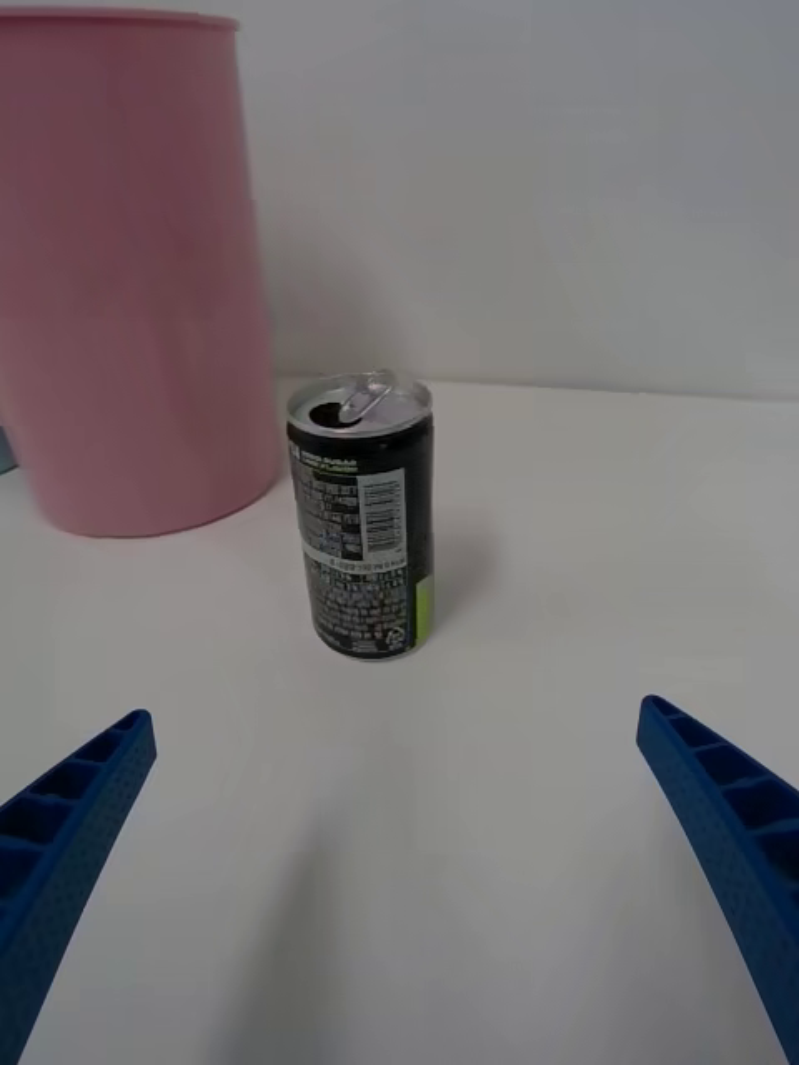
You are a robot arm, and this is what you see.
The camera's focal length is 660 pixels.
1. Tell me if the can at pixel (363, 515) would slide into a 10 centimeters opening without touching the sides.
yes
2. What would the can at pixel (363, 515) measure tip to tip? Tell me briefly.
11.1 centimeters or so.
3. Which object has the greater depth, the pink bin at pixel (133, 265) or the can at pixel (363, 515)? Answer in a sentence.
The pink bin is further away.
